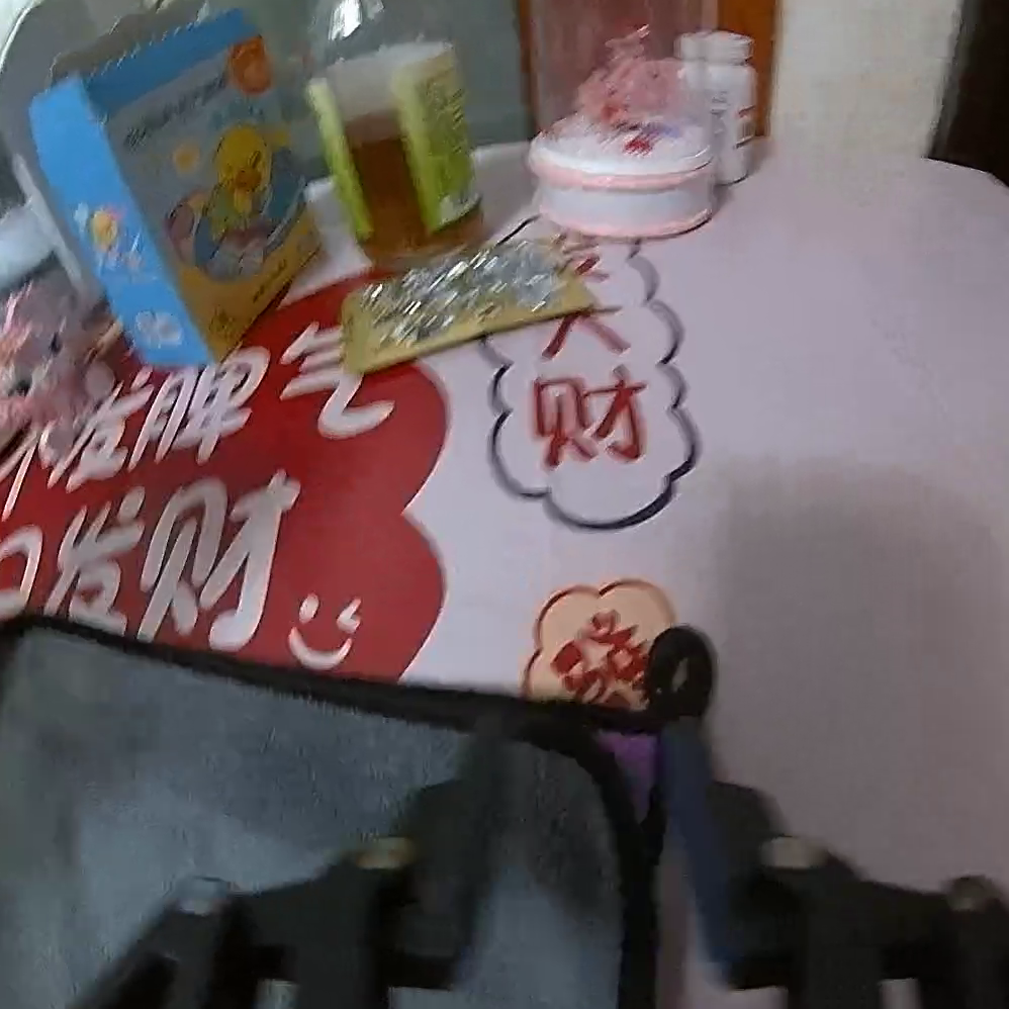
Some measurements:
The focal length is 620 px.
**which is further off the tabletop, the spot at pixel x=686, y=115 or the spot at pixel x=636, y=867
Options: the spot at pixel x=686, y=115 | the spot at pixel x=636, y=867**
the spot at pixel x=686, y=115

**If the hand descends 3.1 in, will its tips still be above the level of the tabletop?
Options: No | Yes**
No

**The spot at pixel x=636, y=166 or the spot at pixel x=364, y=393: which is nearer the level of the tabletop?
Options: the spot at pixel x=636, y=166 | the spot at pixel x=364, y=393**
the spot at pixel x=364, y=393

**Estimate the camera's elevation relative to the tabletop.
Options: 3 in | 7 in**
7 in

